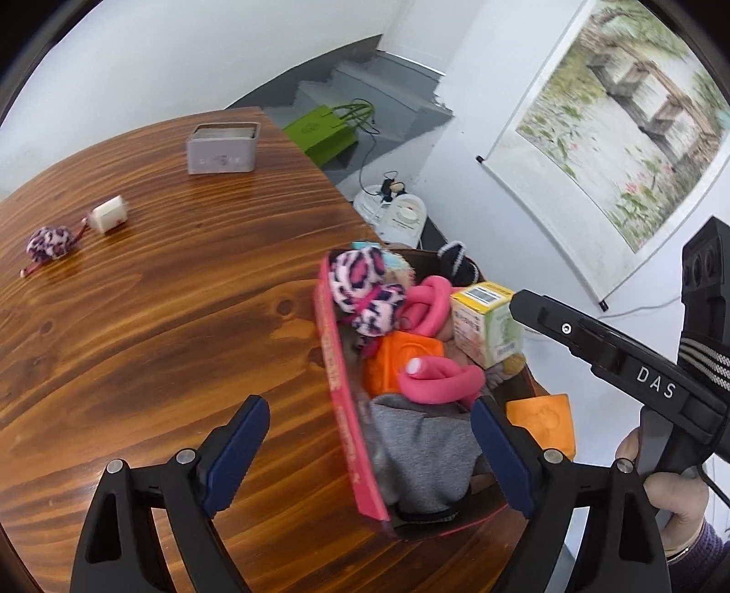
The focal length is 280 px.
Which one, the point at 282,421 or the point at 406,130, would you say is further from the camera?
the point at 406,130

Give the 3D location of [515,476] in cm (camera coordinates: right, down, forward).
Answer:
(4.5, 4.8, 6.8)

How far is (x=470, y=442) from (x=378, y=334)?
3.90 inches

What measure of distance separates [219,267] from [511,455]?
0.295 meters

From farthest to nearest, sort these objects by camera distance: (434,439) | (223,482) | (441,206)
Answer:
(441,206), (434,439), (223,482)

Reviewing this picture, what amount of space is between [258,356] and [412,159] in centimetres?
133.6

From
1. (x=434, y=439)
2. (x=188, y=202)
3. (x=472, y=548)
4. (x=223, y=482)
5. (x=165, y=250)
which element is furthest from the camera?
(x=188, y=202)

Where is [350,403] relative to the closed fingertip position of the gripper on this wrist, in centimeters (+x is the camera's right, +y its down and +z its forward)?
(-1.2, 2.0, 4.9)

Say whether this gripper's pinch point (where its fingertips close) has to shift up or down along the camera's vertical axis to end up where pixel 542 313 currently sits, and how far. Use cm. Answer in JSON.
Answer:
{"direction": "up", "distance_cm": 3.9}

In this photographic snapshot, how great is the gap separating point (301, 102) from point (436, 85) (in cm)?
84.2

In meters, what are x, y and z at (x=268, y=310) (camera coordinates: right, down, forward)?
(-0.097, -0.010, 0.258)

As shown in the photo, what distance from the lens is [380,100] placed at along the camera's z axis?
109.5 cm

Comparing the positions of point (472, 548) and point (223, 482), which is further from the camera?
point (472, 548)

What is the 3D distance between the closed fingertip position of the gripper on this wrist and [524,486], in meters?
0.083

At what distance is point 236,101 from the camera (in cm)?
120.6

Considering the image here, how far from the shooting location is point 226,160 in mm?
329

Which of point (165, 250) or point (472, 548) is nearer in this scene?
point (472, 548)

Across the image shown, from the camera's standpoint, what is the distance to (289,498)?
178mm

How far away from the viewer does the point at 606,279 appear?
707 mm

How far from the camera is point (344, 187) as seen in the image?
1.212 metres

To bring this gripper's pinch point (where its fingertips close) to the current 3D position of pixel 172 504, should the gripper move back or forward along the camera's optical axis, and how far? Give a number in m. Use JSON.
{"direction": "back", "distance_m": 0.084}

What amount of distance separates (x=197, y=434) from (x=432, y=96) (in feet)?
5.300

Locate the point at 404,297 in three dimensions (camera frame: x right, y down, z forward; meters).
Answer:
(0.025, -0.017, 0.200)

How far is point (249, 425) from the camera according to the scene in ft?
0.296

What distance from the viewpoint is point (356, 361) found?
25.5 cm

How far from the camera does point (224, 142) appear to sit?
301 millimetres

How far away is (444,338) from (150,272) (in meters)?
0.308
